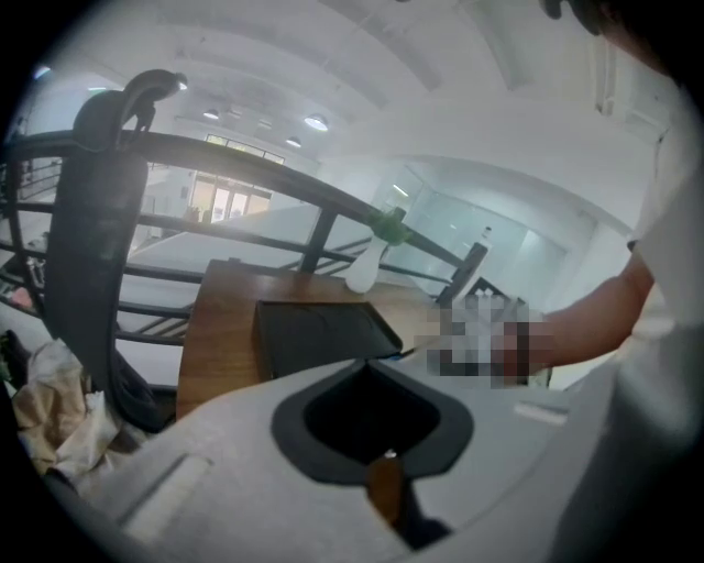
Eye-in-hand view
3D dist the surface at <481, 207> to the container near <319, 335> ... 4.20 m
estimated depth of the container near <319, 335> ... 0.25 m
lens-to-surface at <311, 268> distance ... 0.63 m
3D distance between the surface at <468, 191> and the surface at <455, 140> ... 1.94 m
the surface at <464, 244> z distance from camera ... 3.34 m
